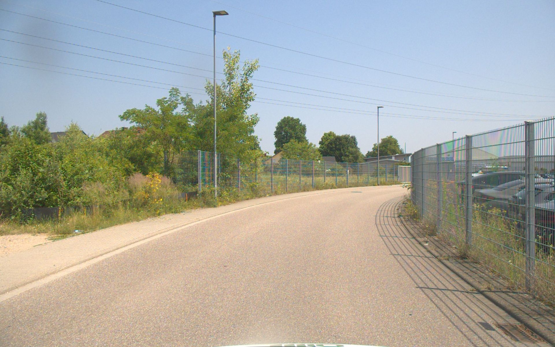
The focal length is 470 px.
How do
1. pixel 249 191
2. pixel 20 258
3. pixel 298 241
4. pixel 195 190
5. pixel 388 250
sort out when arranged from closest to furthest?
1. pixel 20 258
2. pixel 388 250
3. pixel 298 241
4. pixel 195 190
5. pixel 249 191

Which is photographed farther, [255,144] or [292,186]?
[292,186]

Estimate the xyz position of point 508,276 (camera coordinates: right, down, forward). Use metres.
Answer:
(3.16, 1.41, 6.50)

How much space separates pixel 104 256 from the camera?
8132mm

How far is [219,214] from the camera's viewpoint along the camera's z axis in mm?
15529

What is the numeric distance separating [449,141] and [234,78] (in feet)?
50.5

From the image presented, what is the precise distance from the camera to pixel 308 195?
27.3 meters

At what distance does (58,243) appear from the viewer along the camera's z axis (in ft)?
29.8

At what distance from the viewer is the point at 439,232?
10875mm

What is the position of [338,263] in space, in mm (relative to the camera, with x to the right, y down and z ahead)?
(936, 1484, 7819)

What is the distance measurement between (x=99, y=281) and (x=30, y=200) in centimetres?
601

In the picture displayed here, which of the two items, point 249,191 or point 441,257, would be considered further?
point 249,191

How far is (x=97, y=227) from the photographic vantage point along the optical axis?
37.7ft

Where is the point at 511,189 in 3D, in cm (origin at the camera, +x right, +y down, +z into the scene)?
(323, 25, 656)

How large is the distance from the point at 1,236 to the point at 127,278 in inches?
208

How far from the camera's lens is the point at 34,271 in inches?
266

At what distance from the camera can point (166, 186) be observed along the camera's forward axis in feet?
54.6

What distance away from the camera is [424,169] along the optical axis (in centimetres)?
1329

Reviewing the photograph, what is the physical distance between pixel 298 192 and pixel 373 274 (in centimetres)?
2304

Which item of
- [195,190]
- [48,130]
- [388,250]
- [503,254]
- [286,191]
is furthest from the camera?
[48,130]

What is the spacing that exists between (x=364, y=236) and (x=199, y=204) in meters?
8.34

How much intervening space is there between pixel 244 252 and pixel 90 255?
2.70 m
